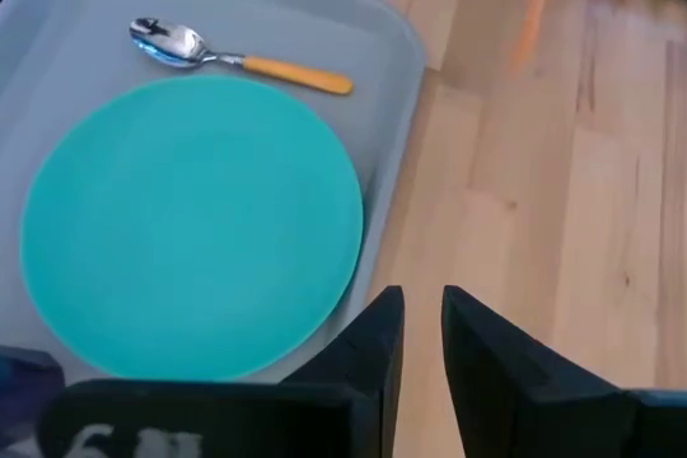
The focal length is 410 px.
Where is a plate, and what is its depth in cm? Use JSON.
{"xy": [191, 230], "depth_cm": 32.6}
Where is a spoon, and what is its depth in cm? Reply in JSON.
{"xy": [171, 42], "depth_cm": 35.9}
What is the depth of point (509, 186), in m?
0.38
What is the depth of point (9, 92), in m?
0.35
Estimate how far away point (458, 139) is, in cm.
38.5
